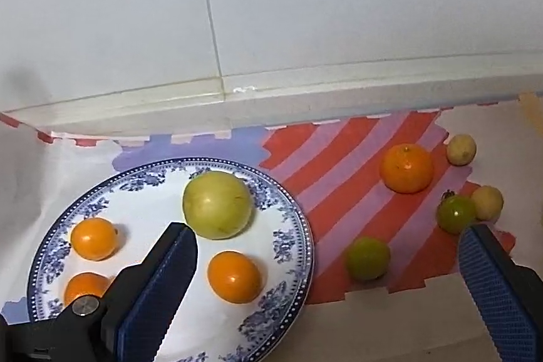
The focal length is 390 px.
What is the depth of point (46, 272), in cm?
21.9
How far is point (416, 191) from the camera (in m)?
0.297
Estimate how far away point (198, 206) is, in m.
0.244
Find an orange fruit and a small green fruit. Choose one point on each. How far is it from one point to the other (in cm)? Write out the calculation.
Orange fruit: at (406, 164), depth ≈ 29.1 cm
Small green fruit: at (368, 257), depth ≈ 22.9 cm
Offset in the image plane ≈ 6.3 cm
Depth offset = 29.1 − 22.9 = 6.2 cm
Straight-line distance = √(offset in the image plane² + depth offset²) = √(6.3² + 6.2²) = 8.8 cm
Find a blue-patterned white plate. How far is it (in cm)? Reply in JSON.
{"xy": [215, 339], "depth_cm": 19.3}
